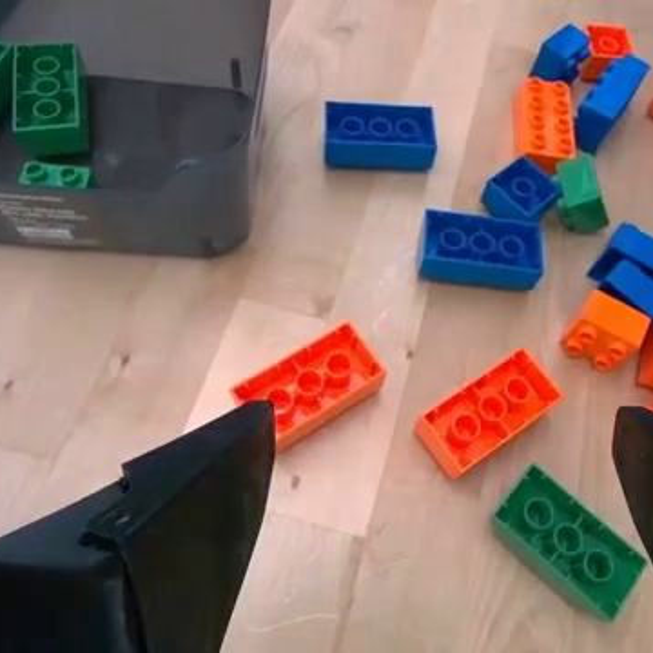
Question: Which would survive longer if the image were gradually cropped from the right: the orange block near <309, 381> or the green block near <570, 539>?
Answer: The orange block.

Question: Suppose the green block near <570, 539> is pushed on its left side, camera view. Does it slide toward the orange block near <309, 381>?
Answer: No.

